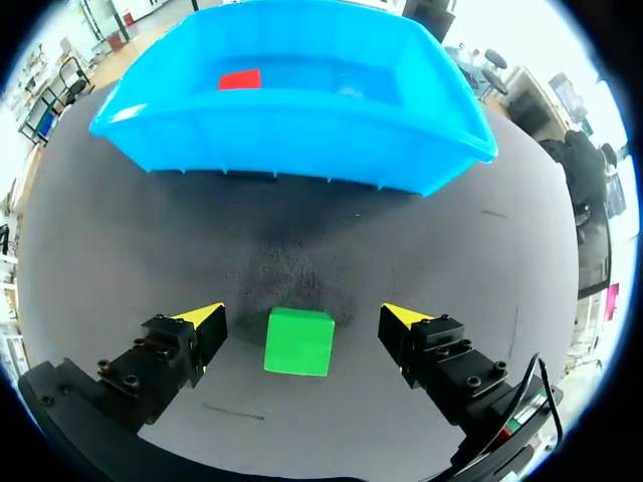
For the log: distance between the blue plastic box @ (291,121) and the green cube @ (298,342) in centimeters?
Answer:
approx. 9.6 centimeters
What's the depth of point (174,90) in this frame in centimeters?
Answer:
approx. 12.4 centimeters
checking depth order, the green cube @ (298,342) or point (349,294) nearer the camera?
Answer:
the green cube @ (298,342)
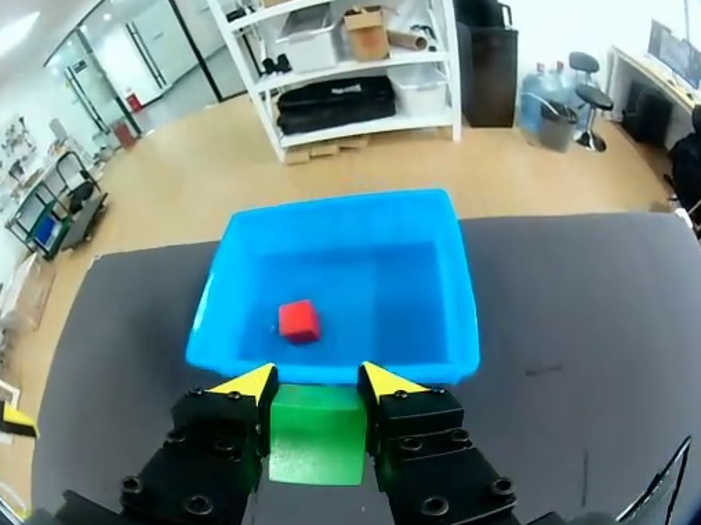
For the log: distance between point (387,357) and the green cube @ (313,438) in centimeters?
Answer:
approx. 17.2 centimeters
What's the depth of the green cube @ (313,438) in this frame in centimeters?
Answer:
approx. 8.6 centimeters
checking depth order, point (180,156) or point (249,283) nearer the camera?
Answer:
point (249,283)
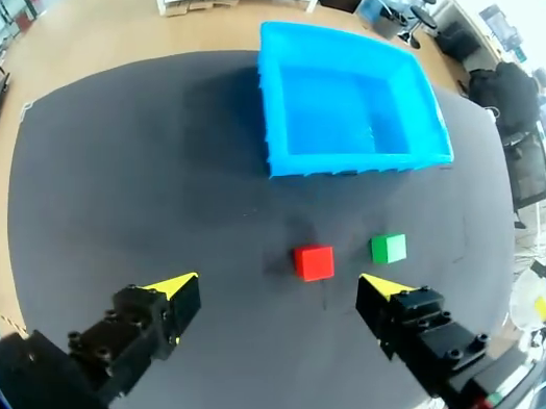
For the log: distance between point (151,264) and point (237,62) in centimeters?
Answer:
approx. 26.3 centimeters
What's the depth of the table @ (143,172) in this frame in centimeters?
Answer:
approx. 20.7 centimeters
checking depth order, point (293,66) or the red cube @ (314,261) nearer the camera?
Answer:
the red cube @ (314,261)
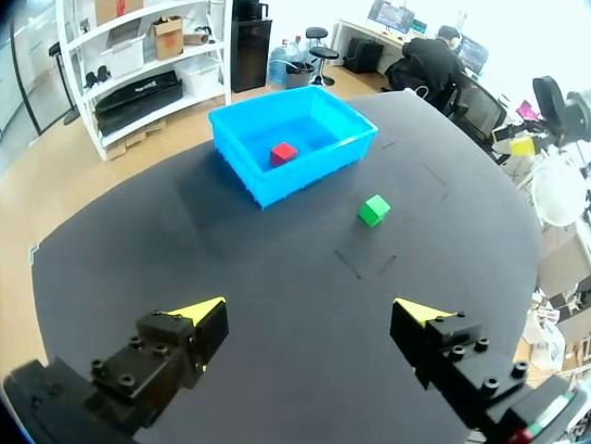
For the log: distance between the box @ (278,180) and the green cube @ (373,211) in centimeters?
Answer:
approx. 13.6 centimeters
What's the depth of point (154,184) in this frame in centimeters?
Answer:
approx. 31.8 centimeters
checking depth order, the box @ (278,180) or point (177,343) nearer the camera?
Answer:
point (177,343)
